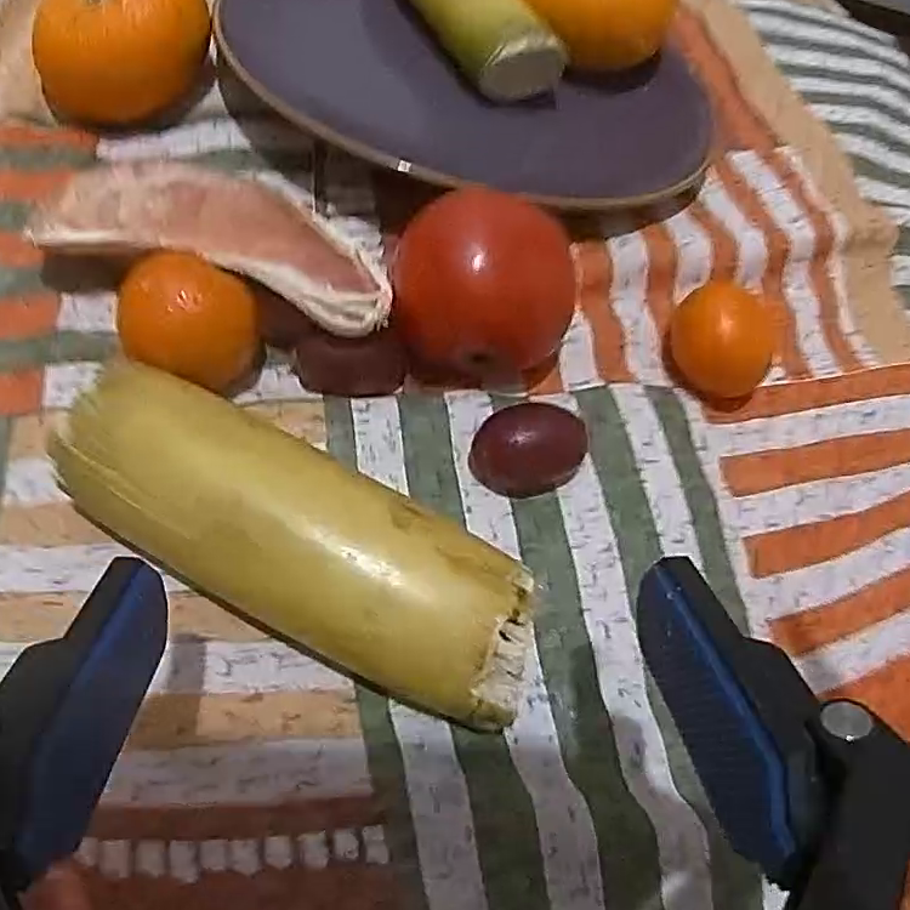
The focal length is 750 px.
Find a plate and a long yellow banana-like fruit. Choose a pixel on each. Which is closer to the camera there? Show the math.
Plate: at (325, 41), depth ≈ 25.6 cm
Long yellow banana-like fruit: at (312, 551), depth ≈ 13.5 cm
Depths: 13.5 < 25.6
Closer: long yellow banana-like fruit
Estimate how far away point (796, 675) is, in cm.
7.6
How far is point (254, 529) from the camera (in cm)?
13.6
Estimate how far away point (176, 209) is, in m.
0.186
